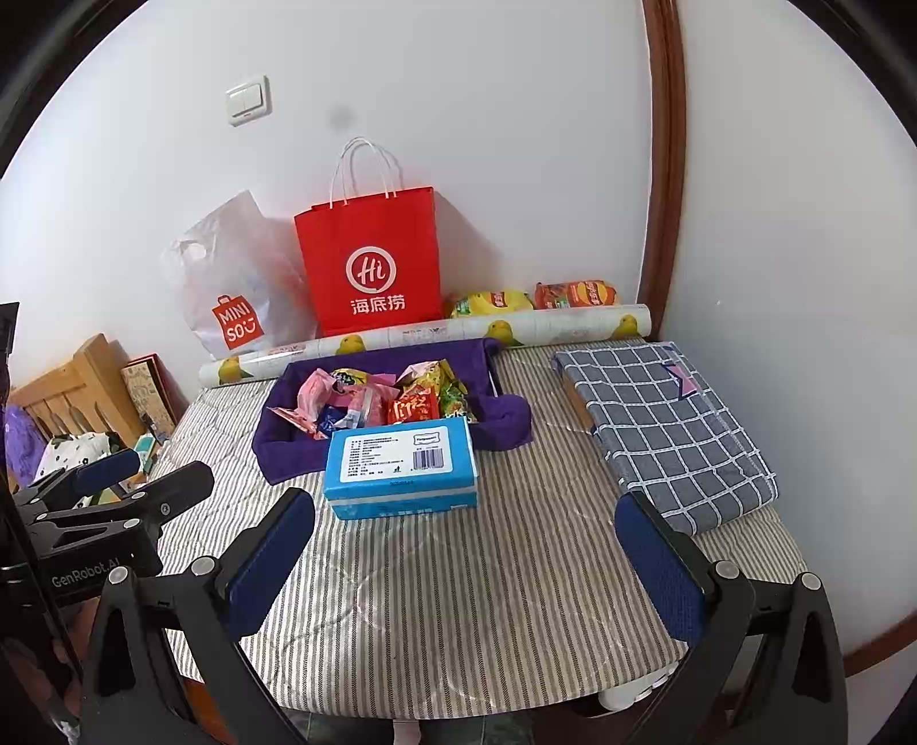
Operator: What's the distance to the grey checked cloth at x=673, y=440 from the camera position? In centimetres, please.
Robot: 38.9 centimetres.
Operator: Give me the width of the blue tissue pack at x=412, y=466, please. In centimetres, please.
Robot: 9.8 centimetres.
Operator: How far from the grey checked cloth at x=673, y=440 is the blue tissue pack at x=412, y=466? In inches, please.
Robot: 12.6 inches.
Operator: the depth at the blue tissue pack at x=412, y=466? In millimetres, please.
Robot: 341 millimetres.
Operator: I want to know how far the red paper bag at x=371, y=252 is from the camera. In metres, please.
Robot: 0.524 metres.
